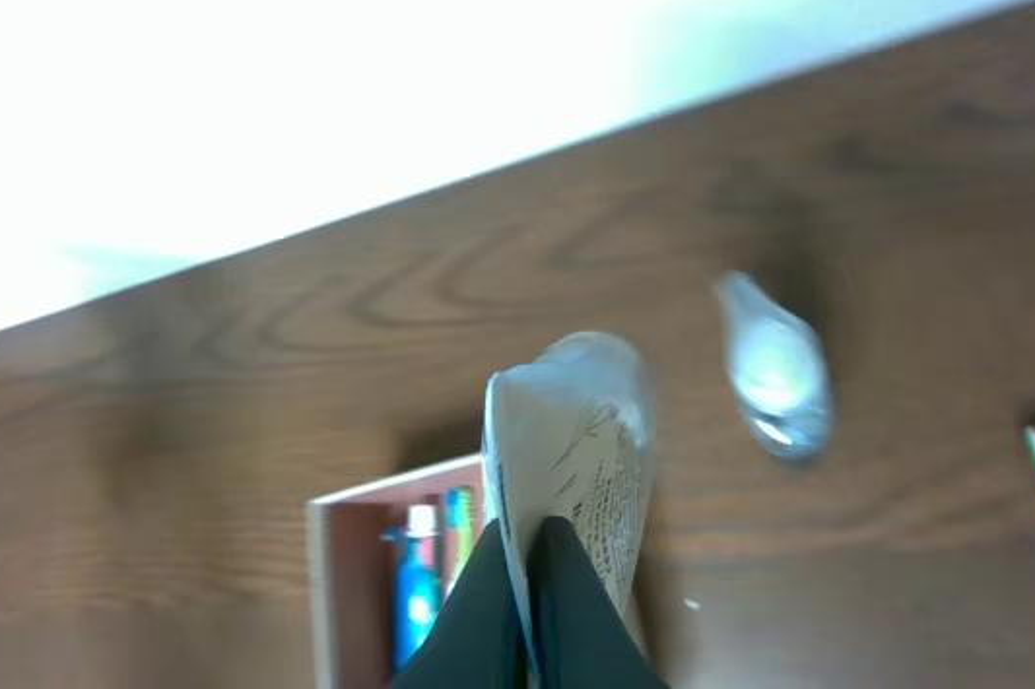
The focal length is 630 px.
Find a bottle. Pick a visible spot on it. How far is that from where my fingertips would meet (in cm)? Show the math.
Where the fingertips would meet: pixel (524, 568), depth ≈ 9.5 cm
Bottle: pixel (775, 358), depth ≈ 27.7 cm
Ahead = object depth − fingertip depth = 27.7 − 9.5 = 18.2 cm
Right of the fingertips ≈ 11.0 cm
Down from the fingertips ≈ -2.5 cm
Straight-line distance = √(ahead² + right² + down²) = √(18.2² + 11.0² + (-2.5)²) = 21.4 cm
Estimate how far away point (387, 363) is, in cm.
56.1
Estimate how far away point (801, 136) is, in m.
0.470
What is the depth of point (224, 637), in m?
0.551
